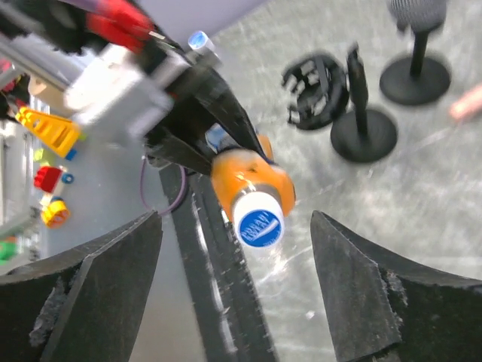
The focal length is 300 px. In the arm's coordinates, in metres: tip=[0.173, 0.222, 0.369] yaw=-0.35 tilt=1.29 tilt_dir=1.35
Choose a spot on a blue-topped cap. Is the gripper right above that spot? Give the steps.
Blue-topped cap: at (260, 219)
Where the gripper would land: (254, 226)
Gap right in the image: about 0.004 m
Gap up in the image: about 0.005 m
Image right, in the arm's axes = (cos(yaw), sin(yaw)) = (cos(-0.35), sin(-0.35)) = (0.939, -0.343)
Image up, in the arm's axes = (-sin(yaw), cos(yaw)) = (0.343, 0.939)
Move = gap right * image right + gap up * image up = 0.004 * (0.939, -0.343) + 0.005 * (0.343, 0.939) = (0.005, 0.003) m
New position = tip + move = (0.173, 0.222) + (0.005, 0.003) = (0.178, 0.225) m
Length of the move = sqrt(0.005^2 + 0.003^2) = 0.006 m
Lined up (within 0.02 m)? 0.006 < 0.02, so yes
